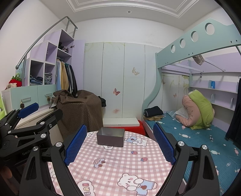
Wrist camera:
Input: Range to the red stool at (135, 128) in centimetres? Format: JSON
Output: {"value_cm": 146}
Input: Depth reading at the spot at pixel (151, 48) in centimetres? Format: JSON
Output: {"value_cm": 159}
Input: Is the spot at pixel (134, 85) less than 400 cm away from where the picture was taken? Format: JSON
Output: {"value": true}
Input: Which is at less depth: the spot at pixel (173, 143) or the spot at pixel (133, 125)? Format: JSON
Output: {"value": "spot at pixel (173, 143)"}
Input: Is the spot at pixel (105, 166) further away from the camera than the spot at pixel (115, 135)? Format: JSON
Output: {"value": false}
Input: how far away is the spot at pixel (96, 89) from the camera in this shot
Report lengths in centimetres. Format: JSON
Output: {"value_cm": 171}
